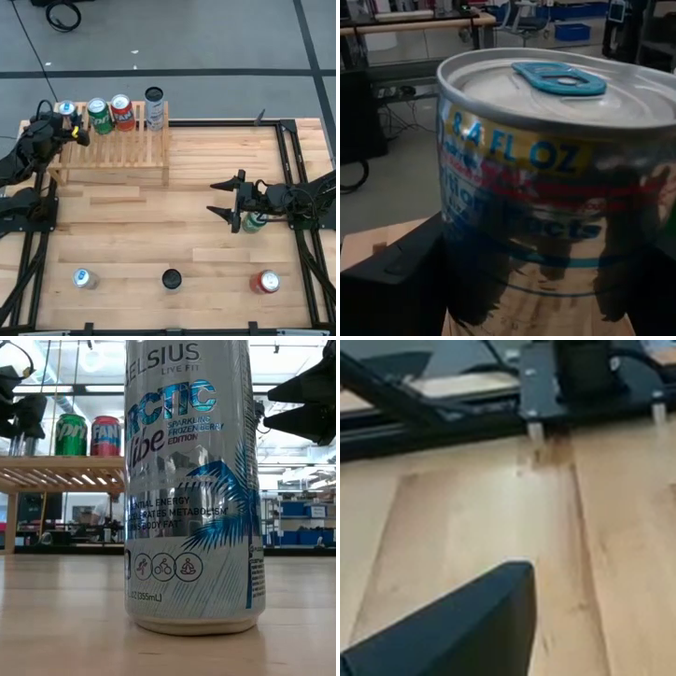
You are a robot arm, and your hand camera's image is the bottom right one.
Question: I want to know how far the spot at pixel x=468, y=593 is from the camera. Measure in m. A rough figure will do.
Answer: 0.10

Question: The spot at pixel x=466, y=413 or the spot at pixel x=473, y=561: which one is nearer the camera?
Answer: spot at pixel x=473, y=561

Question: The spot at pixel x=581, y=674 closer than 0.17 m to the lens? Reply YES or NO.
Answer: NO

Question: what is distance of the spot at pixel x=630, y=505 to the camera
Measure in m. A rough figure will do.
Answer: 0.52

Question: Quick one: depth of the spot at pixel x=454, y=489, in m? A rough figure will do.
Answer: 0.59

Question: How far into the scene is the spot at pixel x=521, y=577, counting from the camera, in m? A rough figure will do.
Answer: 0.10

